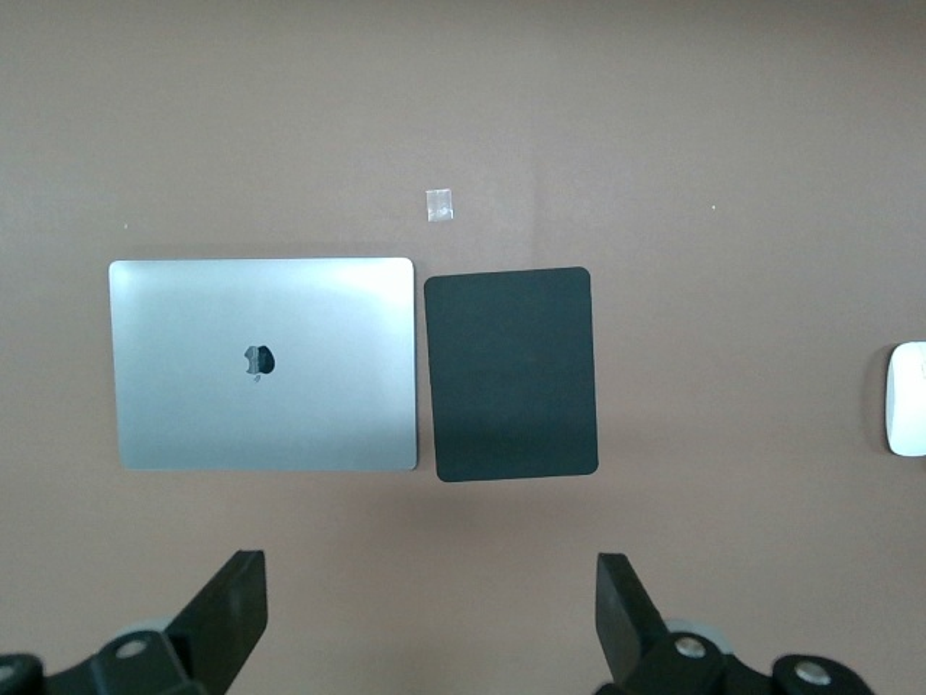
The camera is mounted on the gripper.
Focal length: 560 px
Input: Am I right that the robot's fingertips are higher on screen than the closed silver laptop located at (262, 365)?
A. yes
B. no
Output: B
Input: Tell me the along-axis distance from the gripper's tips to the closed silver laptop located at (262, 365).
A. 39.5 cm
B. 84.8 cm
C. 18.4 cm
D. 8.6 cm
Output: A
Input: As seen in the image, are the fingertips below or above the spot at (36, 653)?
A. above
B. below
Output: A
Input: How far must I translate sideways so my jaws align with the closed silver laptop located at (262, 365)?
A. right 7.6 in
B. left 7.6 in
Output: B
